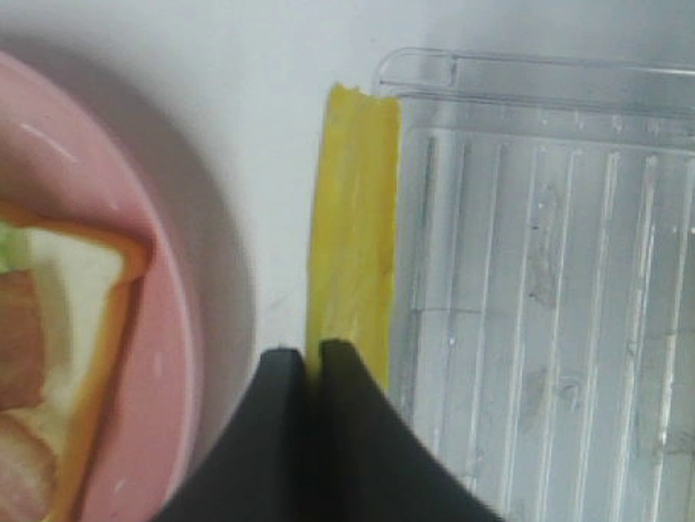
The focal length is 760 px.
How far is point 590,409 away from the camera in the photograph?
0.253m

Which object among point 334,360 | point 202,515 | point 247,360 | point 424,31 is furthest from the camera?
point 247,360

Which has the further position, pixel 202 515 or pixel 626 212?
pixel 626 212

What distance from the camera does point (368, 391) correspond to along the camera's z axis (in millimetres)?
102

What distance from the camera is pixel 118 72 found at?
0.252m

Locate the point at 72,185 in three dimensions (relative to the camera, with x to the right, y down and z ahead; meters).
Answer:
(-0.092, -0.025, 0.251)

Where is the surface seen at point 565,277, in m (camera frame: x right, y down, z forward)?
(0.068, 0.005, 0.248)

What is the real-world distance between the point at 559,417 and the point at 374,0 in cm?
14.5

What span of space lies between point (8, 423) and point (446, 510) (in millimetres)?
197

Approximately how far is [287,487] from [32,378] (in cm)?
17.0

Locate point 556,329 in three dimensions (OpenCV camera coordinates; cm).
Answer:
(6.6, 2.1, 25.0)

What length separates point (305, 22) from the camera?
0.244 meters

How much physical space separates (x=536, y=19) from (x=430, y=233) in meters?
0.074

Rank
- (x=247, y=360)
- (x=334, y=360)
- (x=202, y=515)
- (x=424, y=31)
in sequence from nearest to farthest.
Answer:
(x=202, y=515) → (x=334, y=360) → (x=424, y=31) → (x=247, y=360)

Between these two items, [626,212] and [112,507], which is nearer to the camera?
[626,212]

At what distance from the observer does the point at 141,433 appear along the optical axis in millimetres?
261

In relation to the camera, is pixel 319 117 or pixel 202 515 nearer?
pixel 202 515

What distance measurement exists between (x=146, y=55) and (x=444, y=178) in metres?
0.108

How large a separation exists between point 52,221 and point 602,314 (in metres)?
0.179

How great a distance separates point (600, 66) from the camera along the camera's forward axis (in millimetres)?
237

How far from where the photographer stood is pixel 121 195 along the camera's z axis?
0.243 metres

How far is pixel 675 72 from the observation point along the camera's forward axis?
236 mm

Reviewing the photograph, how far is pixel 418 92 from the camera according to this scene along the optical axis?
0.243m
